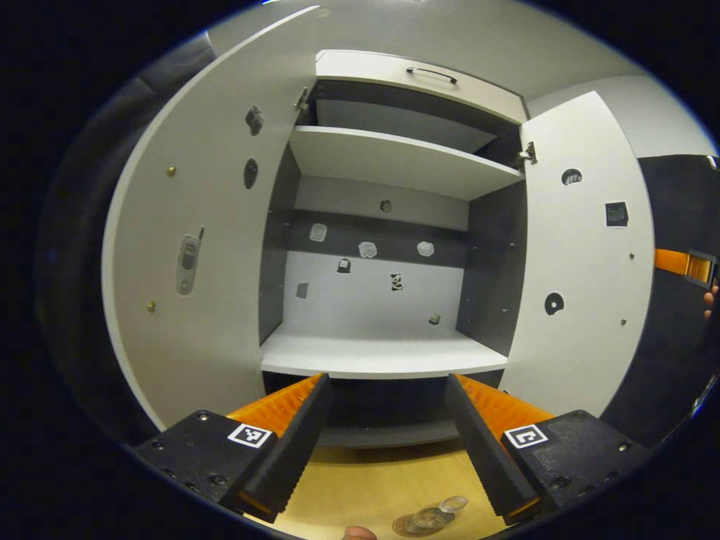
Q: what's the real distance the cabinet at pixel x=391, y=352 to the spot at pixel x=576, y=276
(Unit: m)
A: 0.362 m
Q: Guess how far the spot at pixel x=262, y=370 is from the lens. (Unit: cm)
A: 33.0 cm
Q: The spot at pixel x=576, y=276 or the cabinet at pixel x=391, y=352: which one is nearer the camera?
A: the spot at pixel x=576, y=276
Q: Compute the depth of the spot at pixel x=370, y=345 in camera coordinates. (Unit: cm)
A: 47.6 cm
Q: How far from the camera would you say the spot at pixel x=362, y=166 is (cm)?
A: 50.5 cm
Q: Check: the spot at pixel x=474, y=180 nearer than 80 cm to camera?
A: yes
